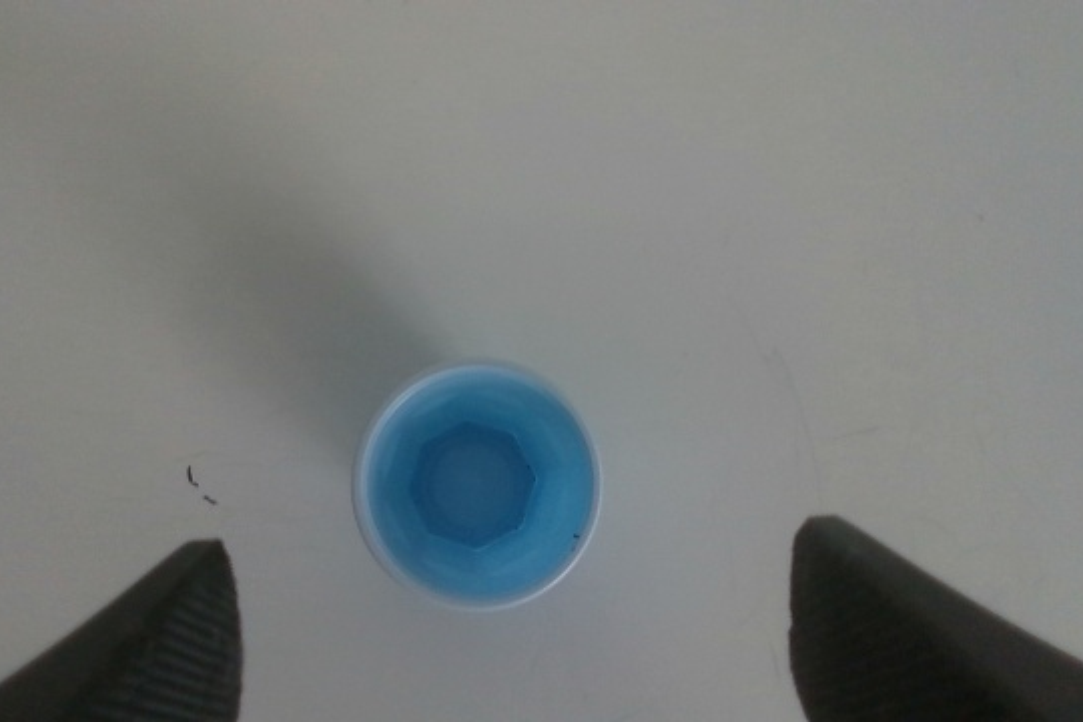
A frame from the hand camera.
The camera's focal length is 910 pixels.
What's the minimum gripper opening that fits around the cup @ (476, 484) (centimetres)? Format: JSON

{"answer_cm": 7.0}

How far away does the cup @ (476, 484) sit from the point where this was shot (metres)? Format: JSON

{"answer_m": 0.340}

